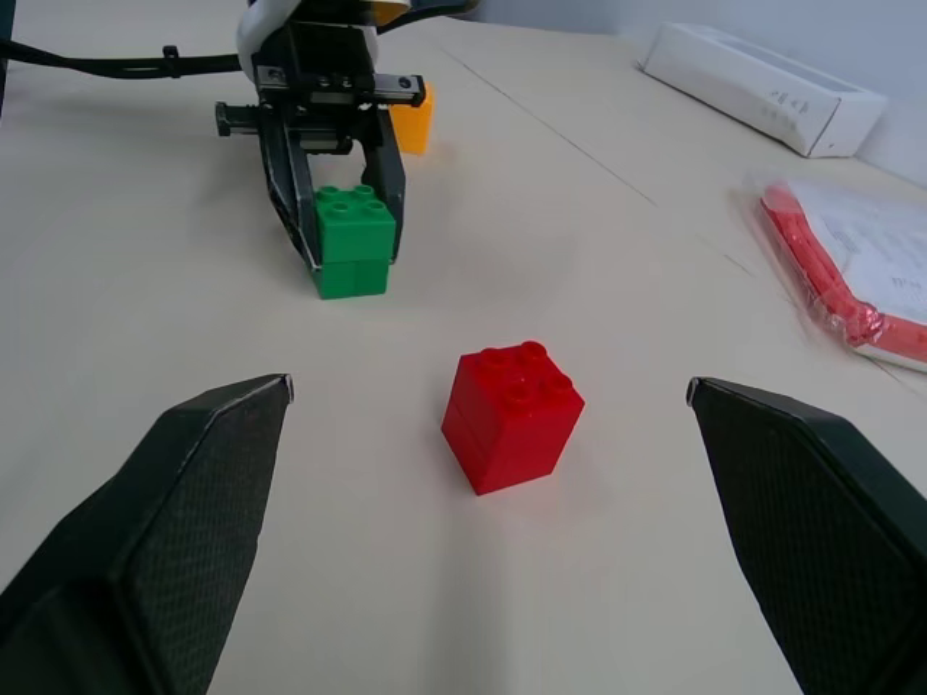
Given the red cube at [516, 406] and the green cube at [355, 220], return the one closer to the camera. That's the red cube.
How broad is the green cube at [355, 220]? Looks like 3.0 centimetres.
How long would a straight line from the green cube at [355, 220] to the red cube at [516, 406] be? Roughly 10.7 centimetres in a straight line.
